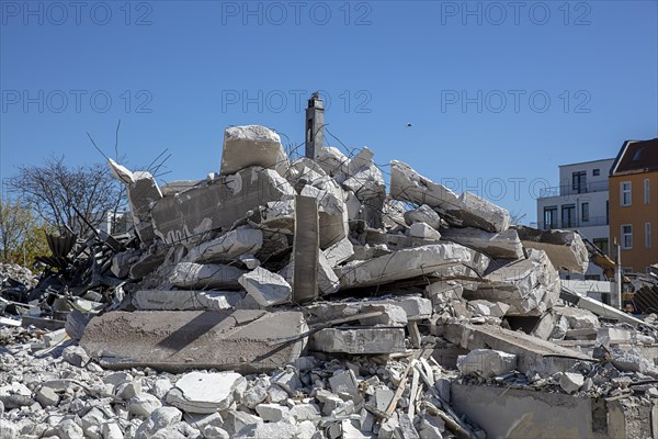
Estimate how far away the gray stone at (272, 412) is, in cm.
654.9
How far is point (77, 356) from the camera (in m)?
7.852
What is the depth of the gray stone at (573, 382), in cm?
653.9
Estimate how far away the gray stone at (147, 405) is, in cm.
660.5
